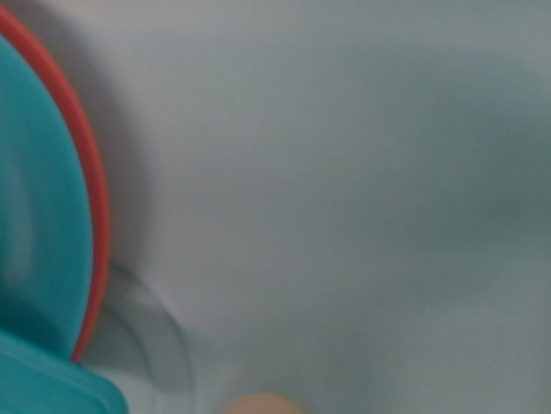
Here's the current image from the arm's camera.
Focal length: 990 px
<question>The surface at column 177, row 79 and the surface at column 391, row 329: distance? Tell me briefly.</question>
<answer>roughly 6.1 centimeters</answer>
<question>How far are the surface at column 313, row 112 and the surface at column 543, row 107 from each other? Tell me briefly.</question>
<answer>Close to 4.1 centimeters.</answer>
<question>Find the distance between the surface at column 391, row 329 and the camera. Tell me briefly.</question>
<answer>I'd estimate 18.7 centimeters.</answer>
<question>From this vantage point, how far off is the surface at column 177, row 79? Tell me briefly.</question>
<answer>About 18.4 centimeters from the camera.</answer>
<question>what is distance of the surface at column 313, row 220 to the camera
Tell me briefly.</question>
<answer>Depth: 18.6 centimeters.</answer>
